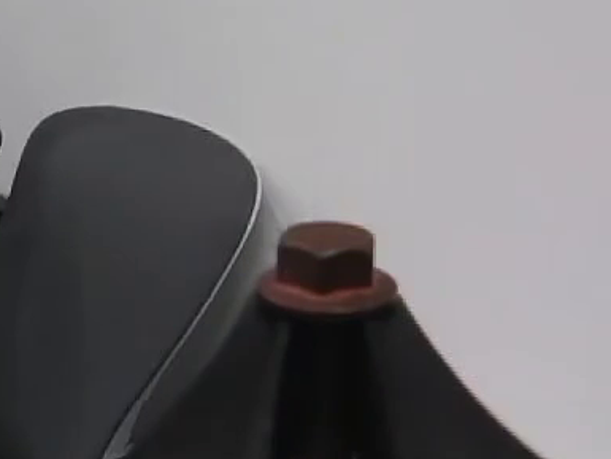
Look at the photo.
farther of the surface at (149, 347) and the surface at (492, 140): surface at (149, 347)
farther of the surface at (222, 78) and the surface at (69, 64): surface at (69, 64)
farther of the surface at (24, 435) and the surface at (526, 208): surface at (24, 435)
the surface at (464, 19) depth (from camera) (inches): 33.0
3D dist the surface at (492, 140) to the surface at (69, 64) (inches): 29.8
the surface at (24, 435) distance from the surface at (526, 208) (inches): 27.8
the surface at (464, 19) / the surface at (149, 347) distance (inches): 20.7
